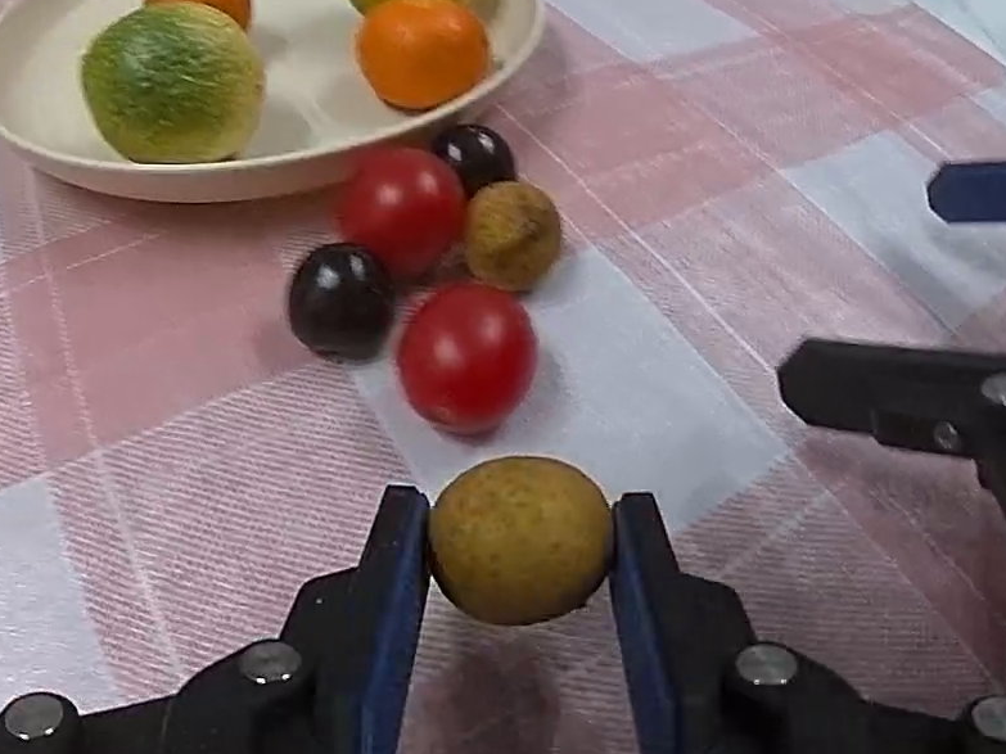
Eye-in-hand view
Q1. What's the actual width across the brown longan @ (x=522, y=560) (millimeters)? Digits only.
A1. 26

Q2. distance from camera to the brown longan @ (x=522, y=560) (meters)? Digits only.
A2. 0.104

